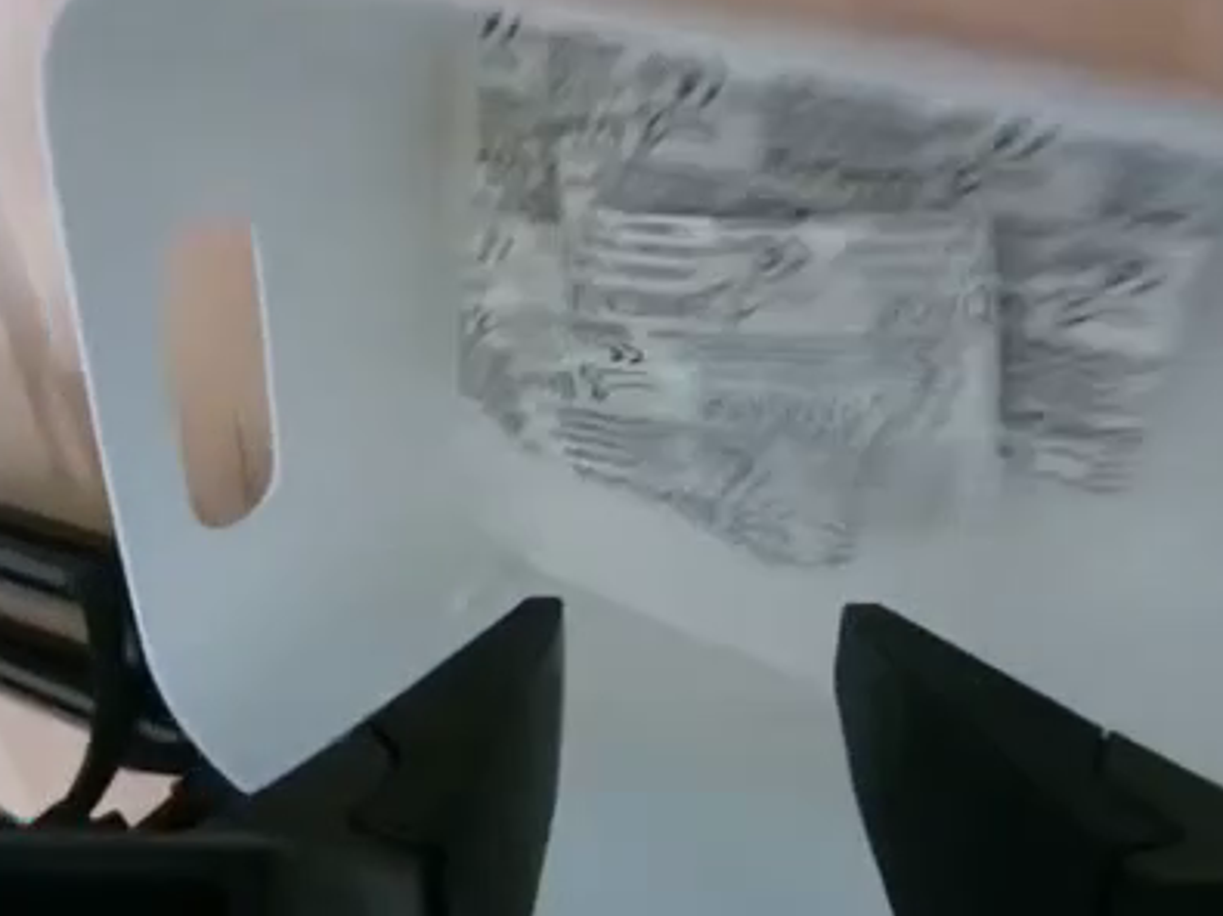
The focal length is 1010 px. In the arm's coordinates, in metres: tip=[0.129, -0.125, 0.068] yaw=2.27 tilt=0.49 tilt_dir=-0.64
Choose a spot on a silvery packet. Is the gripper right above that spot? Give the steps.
Silvery packet: pixel (769, 307)
Going straight down, the gripper lands at: (876, 397)
Offset right in the picture ≈ -0.019 m
Offset up in the picture ≈ 0.013 m
Picture right, in the arm's axes = (cos(yaw), sin(yaw)) = (cos(2.27), sin(2.27)) = (-0.644, 0.765)
Picture up, in the arm's axes = (-sin(yaw), cos(yaw)) = (-0.765, -0.644)
Move = offset right × picture right + offset up × picture up = -0.019 × (-0.644, 0.765) + 0.013 × (-0.765, -0.644) = (0.002, -0.023) m
Target = tip + move = (0.129, -0.125) + (0.002, -0.023) = (0.131, -0.148) m
Distance to move = √(0.002² + (-0.023)²) = 0.023 m
Lined up (within 0.02 m)? 0.023 ≥ 0.02, so no
